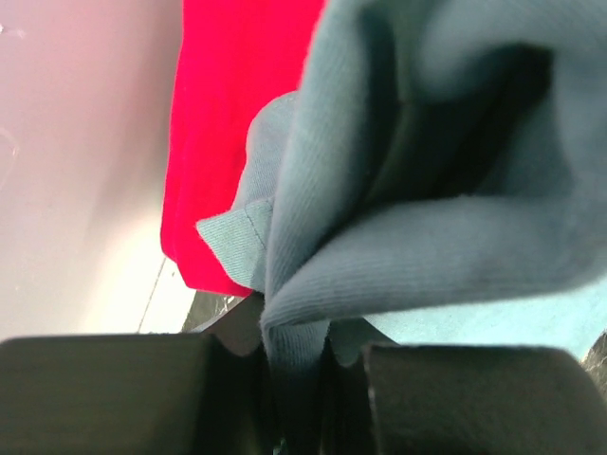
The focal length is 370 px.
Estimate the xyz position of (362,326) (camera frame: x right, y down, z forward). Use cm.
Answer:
(1.4, 2.3, 8.8)

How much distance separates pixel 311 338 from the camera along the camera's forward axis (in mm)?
75

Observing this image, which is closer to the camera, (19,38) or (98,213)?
(19,38)

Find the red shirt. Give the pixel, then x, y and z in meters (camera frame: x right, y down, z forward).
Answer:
(232,133), at (-0.037, -0.051, 0.191)

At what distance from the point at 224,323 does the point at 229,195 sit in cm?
11.3

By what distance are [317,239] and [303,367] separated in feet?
0.09

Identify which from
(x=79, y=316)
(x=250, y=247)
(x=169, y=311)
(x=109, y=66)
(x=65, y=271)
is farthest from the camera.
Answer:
(x=169, y=311)

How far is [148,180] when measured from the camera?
0.842ft

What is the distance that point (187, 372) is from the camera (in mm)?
36

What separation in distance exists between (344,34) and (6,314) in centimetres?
21.9

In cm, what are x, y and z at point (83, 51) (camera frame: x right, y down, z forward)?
(-9.9, -8.1, 16.4)

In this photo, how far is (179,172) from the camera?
0.640ft

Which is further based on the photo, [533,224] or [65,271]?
[65,271]

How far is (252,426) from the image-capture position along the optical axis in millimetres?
64

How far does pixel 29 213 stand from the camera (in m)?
0.18

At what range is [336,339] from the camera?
0.259 feet

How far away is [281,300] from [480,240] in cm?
3.8

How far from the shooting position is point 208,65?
0.19m
